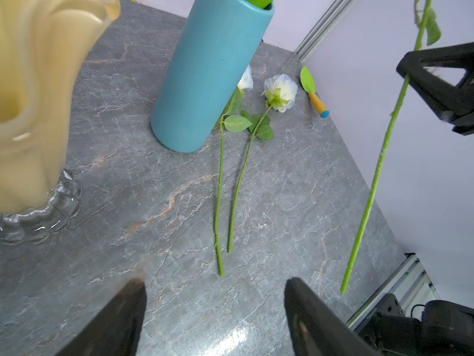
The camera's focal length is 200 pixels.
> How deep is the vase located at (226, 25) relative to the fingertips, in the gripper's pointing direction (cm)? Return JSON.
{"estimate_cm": 16.1}
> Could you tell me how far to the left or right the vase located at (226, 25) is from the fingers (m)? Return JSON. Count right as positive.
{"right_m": 0.013}
